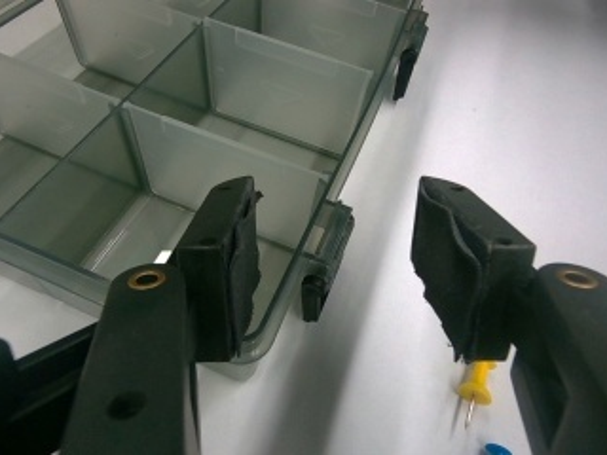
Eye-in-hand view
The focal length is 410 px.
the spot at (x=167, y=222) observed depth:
14.4 cm
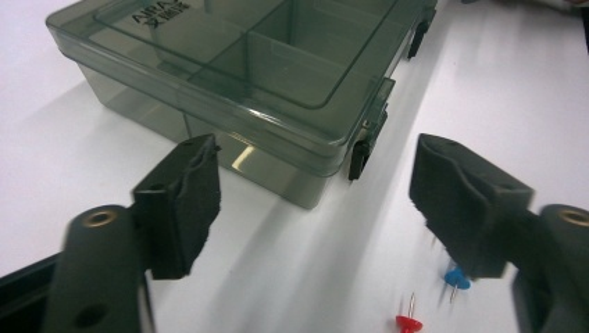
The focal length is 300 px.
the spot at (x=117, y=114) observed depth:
15.9 cm
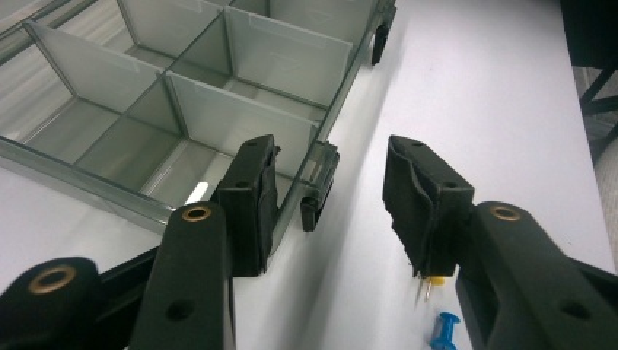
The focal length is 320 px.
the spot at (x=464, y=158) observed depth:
17.0 cm
